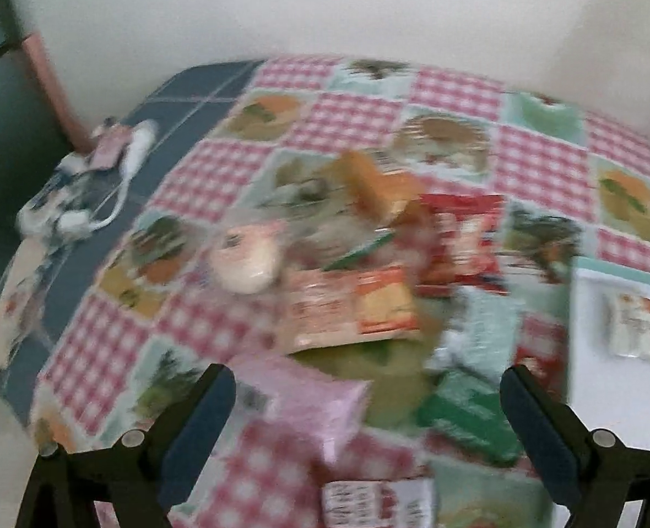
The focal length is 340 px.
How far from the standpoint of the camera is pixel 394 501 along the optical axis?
0.16m

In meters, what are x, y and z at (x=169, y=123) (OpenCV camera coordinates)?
(-0.263, -0.233, 0.488)

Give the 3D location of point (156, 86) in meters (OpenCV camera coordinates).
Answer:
(-0.457, -0.464, 0.727)

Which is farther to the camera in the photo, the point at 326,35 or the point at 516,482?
the point at 326,35

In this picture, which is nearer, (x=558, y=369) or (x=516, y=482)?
(x=516, y=482)

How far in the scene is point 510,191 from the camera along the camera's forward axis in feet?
0.97

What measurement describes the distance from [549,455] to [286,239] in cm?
26.6

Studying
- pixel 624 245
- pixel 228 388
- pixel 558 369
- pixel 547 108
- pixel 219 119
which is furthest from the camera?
pixel 219 119

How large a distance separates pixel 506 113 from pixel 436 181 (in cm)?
16.3

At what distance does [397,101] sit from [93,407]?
0.48 m

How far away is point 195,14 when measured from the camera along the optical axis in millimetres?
522

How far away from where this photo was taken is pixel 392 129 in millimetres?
372

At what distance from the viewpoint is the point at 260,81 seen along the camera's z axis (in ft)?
1.55

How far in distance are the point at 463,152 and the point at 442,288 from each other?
17.6 centimetres

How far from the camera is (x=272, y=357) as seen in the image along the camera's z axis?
0.702 feet

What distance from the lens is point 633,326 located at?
18.3 centimetres

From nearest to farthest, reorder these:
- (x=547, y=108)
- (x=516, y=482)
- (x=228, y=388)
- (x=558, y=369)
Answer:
1. (x=228, y=388)
2. (x=516, y=482)
3. (x=558, y=369)
4. (x=547, y=108)

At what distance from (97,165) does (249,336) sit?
1.337 ft

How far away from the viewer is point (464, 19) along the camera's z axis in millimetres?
356

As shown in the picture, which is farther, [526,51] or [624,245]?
[526,51]

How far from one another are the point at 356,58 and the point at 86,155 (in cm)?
49.3

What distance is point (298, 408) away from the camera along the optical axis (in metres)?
0.19

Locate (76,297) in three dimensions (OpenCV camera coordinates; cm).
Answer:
(-29.6, 3.5, 32.1)
